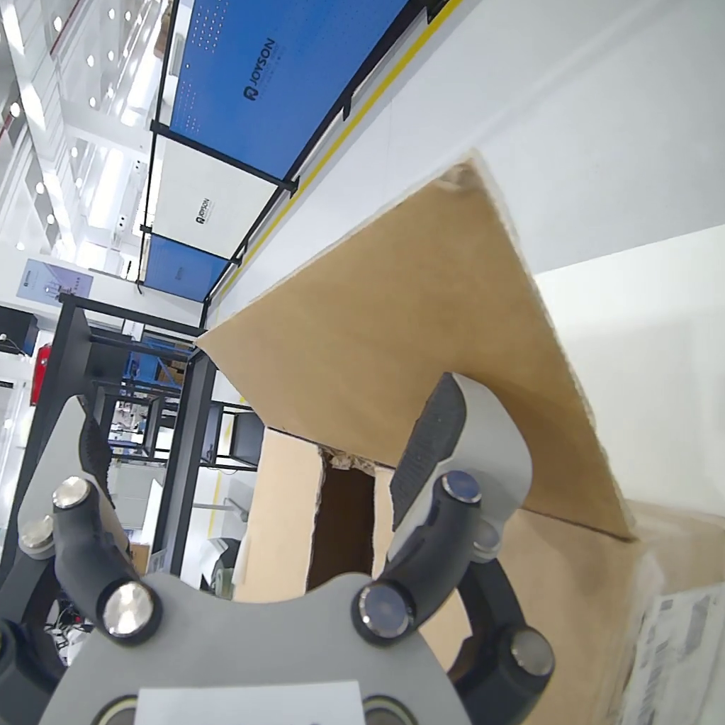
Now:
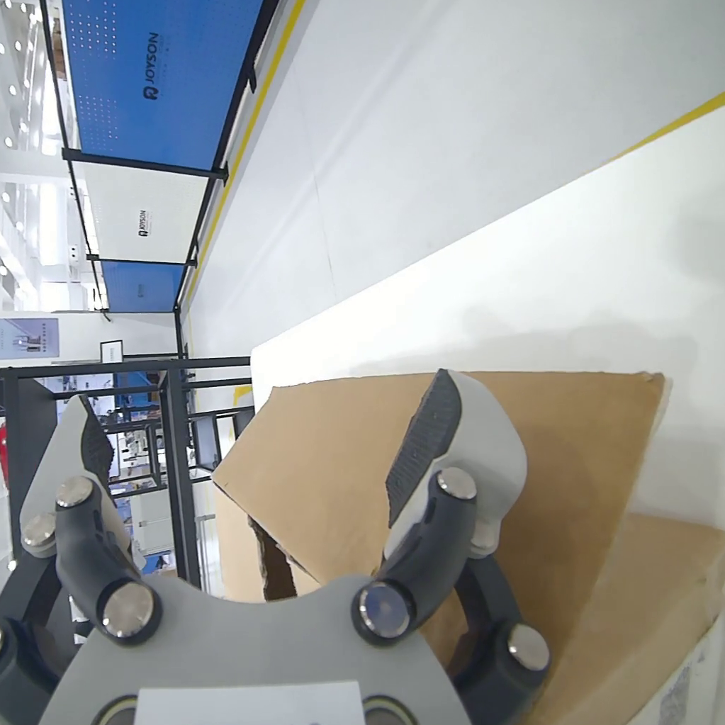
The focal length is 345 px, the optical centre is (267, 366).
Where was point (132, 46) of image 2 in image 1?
[245, 47]
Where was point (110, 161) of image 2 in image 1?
[192, 144]
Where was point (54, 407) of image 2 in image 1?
[88, 351]
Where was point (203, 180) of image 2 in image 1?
[272, 187]
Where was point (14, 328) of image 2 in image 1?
[49, 274]
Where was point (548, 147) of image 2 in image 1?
[618, 239]
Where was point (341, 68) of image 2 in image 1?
[435, 119]
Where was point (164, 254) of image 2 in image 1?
[213, 246]
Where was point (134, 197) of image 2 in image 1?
[203, 184]
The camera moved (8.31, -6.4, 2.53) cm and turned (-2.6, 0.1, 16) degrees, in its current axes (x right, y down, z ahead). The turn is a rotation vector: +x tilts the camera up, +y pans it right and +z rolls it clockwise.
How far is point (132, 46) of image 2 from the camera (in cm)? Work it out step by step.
Same point in image 1: (245, 47)
Lens distortion: too large to triangulate
Estimated depth: about 160.4 cm
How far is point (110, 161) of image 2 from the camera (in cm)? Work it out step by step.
Same point in image 1: (192, 144)
Lens distortion: too large to triangulate
Estimated depth: about 224.1 cm
